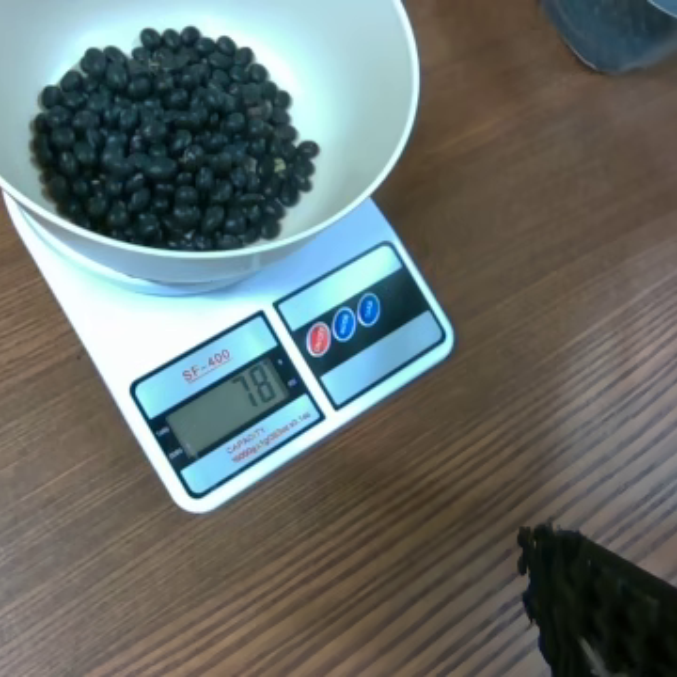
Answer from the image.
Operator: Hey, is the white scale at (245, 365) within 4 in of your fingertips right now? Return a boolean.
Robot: False
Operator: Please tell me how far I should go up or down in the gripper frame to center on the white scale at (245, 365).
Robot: 5.4 cm down
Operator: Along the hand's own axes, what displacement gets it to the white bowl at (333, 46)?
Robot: 3.2 cm right, 7.1 cm up, 21.9 cm forward
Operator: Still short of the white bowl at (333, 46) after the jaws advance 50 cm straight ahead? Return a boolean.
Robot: False
